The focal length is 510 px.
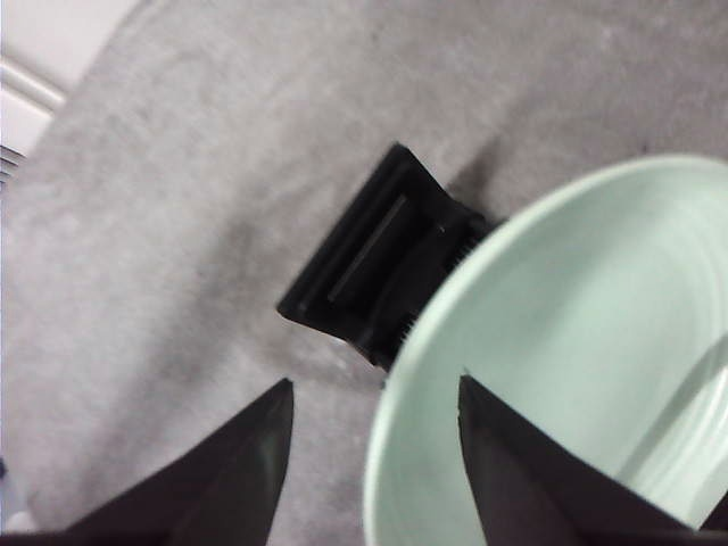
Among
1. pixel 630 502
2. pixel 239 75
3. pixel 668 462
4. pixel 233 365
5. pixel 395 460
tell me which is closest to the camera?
pixel 630 502

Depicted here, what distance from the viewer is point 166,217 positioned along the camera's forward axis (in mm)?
468

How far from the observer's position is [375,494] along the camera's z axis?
0.504 feet

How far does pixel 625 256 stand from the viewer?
18.7 centimetres

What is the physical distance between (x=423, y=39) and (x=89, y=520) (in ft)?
1.304

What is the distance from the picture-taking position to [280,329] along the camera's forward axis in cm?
38.1

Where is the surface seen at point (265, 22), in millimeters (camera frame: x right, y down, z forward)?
(-101, -234, 483)

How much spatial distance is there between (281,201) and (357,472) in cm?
21.4

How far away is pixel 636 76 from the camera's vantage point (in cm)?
31.6

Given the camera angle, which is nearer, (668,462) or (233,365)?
(668,462)

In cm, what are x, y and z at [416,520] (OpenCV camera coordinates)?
(1.5, 8.4, 17.3)

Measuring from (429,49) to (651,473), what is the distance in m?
0.316

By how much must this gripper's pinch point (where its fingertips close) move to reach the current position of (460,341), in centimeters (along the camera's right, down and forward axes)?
(2.8, -0.6, 4.6)

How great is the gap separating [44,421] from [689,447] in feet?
1.637

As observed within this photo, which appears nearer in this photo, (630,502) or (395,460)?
(630,502)

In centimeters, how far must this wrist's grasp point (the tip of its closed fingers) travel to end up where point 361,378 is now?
22.2

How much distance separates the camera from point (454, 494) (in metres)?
0.185

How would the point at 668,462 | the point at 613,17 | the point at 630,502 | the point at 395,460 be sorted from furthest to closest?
the point at 613,17, the point at 668,462, the point at 395,460, the point at 630,502

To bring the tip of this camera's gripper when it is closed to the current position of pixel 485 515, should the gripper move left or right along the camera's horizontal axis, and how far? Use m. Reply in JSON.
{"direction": "right", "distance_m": 0.021}

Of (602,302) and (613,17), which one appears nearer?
(602,302)

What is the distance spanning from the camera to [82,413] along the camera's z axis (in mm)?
445

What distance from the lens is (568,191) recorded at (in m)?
0.158

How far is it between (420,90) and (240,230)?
0.595 ft

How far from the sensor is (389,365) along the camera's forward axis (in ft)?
1.059

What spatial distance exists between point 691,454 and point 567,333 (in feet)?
0.329

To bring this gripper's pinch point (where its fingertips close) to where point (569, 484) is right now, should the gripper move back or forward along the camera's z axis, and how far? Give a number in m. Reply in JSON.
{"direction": "back", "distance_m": 0.048}

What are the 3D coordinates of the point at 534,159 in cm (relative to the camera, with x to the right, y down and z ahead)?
(10.3, -7.2, 33.0)
